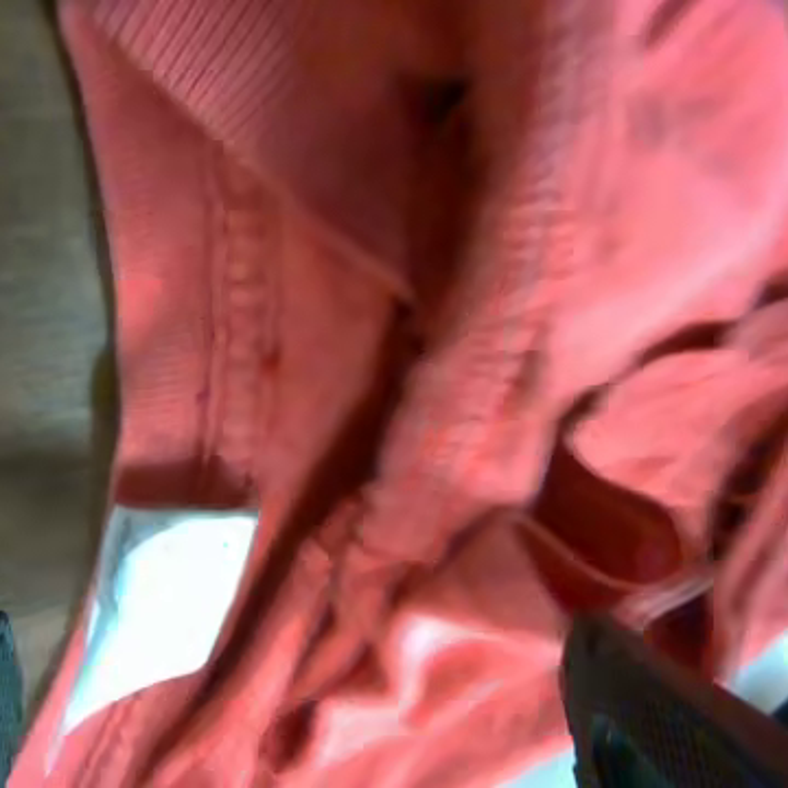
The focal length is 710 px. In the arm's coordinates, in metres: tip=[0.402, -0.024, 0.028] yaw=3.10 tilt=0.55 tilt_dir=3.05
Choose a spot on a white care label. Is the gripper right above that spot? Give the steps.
White care label: pixel (174, 550)
Going straight down, the gripper lands at: (213, 548)
Error right in the picture ≈ -0.006 m
Error up in the picture ≈ 0.002 m
Picture right, in the arm's axes = (cos(yaw), sin(yaw)) = (cos(3.10), sin(3.10)) = (-0.999, 0.042)
Picture up, in the arm's axes = (-sin(yaw), cos(yaw)) = (-0.042, -0.999)
Move = error right · picture right + error up · picture up = -0.006 · (-0.999, 0.042) + 0.002 · (-0.042, -0.999) = (0.006, -0.002) m
Target = tip + move = (0.402, -0.024) + (0.006, -0.002) = (0.408, -0.026) m
Distance to move = √(0.006² + (-0.002)²) = 0.006 m
Lined up (within 0.02 m)? 0.006 < 0.02, so yes
